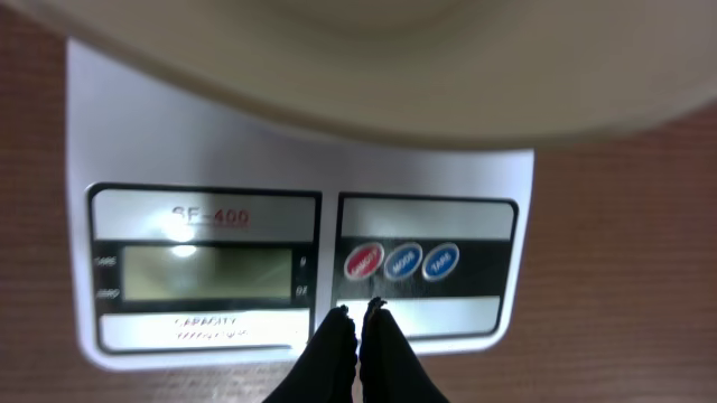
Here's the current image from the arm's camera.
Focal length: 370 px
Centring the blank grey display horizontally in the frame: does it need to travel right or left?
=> right
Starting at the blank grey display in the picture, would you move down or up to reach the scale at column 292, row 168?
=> up
